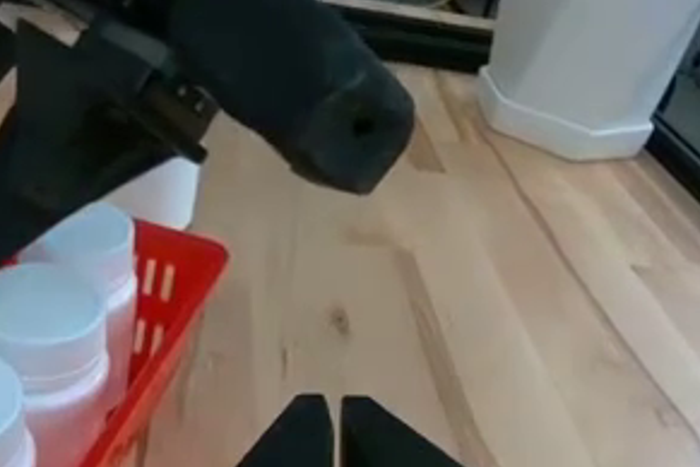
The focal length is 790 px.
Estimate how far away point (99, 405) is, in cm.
22.4
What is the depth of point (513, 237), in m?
0.449
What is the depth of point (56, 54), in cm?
17.7
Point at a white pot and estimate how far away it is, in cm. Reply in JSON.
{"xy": [604, 6], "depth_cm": 49.3}
